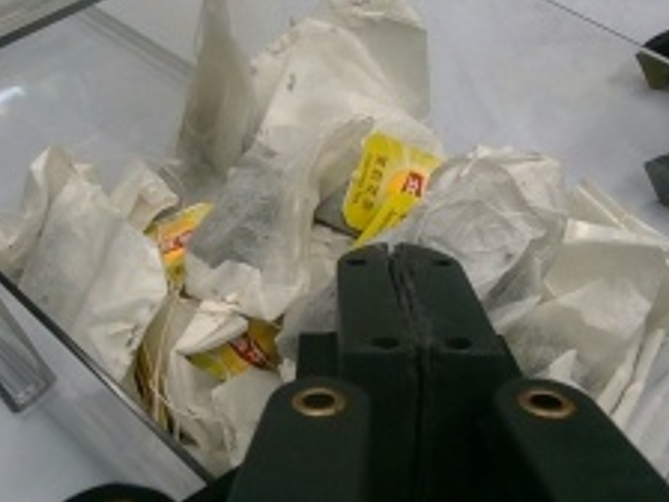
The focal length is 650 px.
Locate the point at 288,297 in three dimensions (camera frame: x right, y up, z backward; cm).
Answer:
(-1.1, -1.1, -14.7)

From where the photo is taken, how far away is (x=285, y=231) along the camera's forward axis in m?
0.153

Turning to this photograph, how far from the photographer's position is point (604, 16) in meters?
0.364

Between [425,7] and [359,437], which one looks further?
[425,7]

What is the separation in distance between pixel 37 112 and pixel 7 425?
0.475ft

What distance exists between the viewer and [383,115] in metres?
0.189

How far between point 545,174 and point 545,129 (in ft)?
0.250

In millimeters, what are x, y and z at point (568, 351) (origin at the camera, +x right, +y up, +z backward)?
(52, -22, -144)

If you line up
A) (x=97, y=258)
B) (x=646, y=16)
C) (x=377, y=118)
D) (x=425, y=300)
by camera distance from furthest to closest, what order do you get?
(x=646, y=16) > (x=377, y=118) > (x=97, y=258) > (x=425, y=300)

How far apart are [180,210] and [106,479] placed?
0.259 ft

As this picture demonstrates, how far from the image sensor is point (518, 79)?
0.187 m

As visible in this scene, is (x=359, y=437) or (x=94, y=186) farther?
(x=94, y=186)

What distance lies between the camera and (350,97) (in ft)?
0.614

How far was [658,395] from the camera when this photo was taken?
14.6 cm

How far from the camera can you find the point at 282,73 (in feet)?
0.590

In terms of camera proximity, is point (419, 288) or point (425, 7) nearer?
point (419, 288)

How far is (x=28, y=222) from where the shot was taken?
0.167m

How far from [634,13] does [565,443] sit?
0.369 m

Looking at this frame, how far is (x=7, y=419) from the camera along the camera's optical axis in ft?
0.621

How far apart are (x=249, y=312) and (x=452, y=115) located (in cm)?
10.4

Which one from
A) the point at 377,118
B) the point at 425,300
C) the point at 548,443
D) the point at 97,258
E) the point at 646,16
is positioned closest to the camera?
the point at 548,443

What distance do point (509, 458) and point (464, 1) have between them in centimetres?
14.9

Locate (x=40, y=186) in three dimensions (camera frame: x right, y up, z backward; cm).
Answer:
(-7.5, 1.6, -16.5)
